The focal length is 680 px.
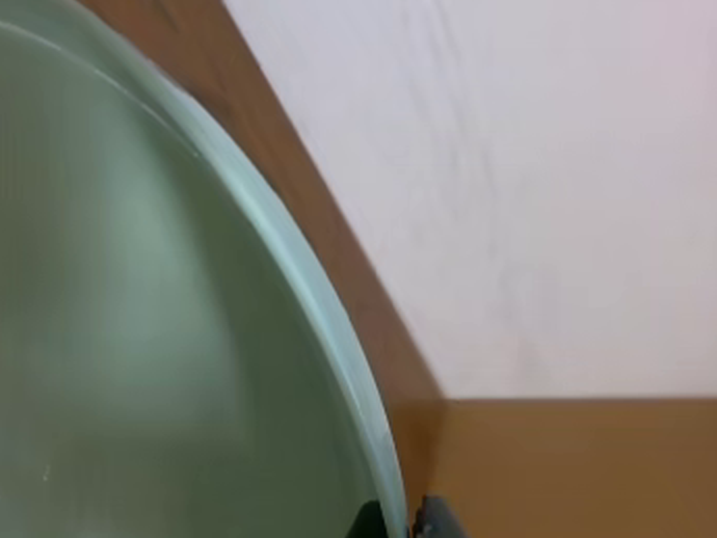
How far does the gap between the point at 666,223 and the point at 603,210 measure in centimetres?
5.7

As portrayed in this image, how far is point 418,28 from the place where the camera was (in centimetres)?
49.6

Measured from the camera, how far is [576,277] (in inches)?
26.13

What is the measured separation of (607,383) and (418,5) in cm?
49.8

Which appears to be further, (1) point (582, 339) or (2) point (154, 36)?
(1) point (582, 339)

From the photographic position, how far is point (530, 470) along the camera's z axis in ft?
2.507

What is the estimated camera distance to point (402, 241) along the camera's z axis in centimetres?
68.2

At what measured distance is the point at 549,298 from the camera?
69.4cm

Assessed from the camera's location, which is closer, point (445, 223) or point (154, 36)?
point (154, 36)

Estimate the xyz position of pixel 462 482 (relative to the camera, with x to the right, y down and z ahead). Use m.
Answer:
(0.125, 0.256, 0.789)

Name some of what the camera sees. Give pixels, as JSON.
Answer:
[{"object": "plate", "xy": [40, 350]}]

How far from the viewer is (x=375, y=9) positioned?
1.611 feet

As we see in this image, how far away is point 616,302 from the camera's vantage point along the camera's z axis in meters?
0.678

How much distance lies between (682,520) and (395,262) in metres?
0.396

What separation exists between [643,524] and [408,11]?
550mm

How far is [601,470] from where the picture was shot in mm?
730

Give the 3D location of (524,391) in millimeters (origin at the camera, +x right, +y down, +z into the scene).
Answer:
(207, 152, 822)
